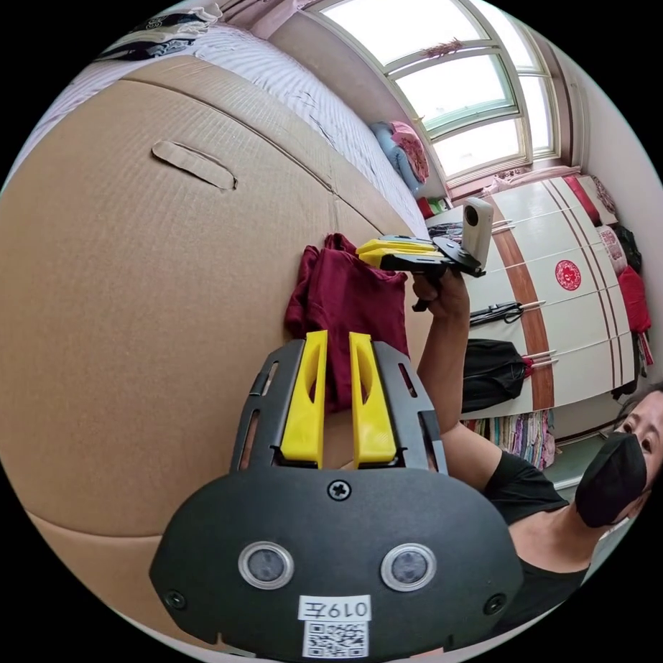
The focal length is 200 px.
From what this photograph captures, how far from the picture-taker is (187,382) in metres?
0.137

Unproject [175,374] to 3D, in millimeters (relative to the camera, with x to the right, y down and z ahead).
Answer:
(-124, 34, 131)

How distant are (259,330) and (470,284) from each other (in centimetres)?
276.3

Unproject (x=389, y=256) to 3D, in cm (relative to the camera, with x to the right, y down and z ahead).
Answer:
(7.4, -9.7, 24.3)

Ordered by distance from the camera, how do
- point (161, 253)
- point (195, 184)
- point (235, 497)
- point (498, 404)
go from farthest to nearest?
point (498, 404) → point (195, 184) → point (161, 253) → point (235, 497)

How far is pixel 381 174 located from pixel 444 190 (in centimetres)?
238.6

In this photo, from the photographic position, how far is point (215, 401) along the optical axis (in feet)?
0.497

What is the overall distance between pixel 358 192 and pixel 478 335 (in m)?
2.314

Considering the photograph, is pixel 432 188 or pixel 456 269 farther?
pixel 432 188

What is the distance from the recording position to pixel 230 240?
19.5 cm

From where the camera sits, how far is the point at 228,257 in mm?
191

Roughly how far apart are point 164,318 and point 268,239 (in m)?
0.162

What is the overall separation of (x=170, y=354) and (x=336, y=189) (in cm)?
50.4

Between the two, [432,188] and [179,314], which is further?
[432,188]

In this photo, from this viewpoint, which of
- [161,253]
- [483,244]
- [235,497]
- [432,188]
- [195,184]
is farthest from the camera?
[432,188]

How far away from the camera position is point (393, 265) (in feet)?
0.820

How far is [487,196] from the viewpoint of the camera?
2119mm

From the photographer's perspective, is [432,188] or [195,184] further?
[432,188]

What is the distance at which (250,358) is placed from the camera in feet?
0.617

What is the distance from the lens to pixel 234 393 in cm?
16.6

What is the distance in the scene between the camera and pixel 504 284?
190.7cm

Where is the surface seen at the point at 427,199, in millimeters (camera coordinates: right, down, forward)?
(1525, -2129, 2634)

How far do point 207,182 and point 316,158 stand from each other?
1.179 ft
